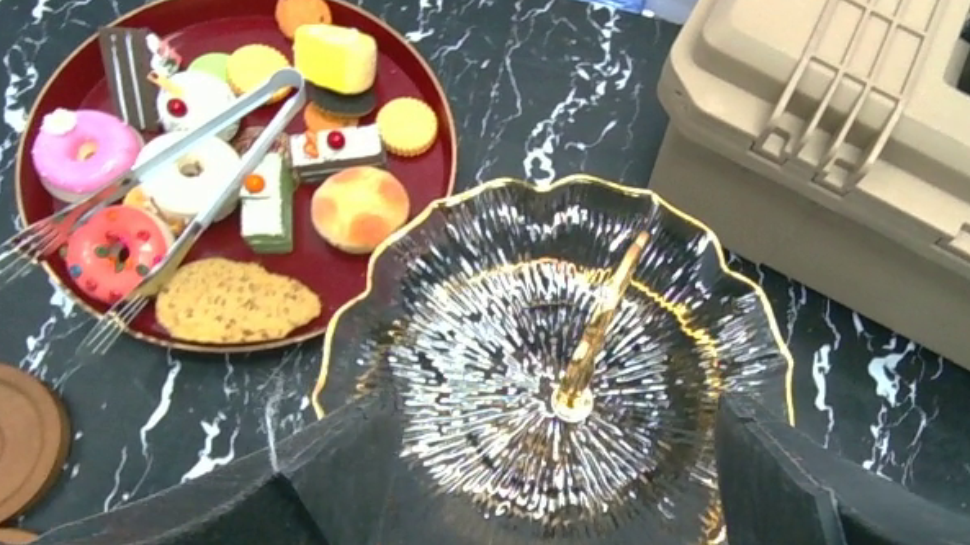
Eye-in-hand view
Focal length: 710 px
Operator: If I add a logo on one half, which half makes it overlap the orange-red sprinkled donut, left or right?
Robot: left
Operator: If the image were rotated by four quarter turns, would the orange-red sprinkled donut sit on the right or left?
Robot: left
